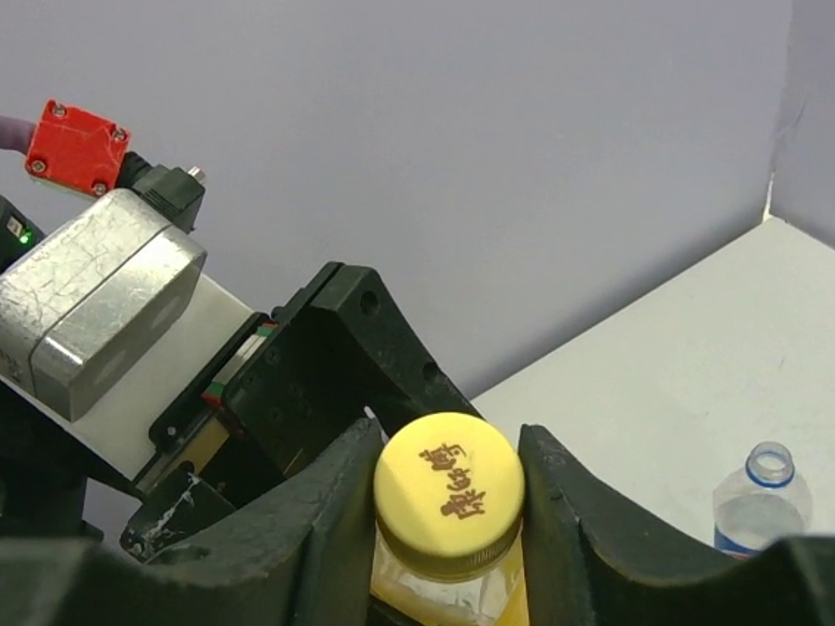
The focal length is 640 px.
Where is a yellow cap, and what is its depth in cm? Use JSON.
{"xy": [449, 482], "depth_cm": 12.1}
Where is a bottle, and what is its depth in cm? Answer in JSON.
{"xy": [762, 497], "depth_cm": 43.9}
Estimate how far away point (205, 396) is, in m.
0.177
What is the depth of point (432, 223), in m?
0.635
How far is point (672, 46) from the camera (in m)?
0.657
